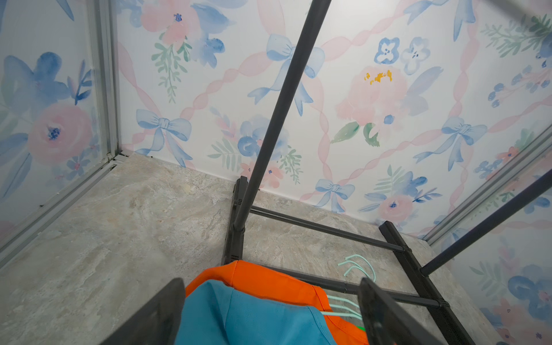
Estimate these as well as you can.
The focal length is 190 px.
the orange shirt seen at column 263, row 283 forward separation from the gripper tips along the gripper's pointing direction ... 10.7 cm
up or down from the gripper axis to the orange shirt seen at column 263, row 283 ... down
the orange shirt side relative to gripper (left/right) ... left
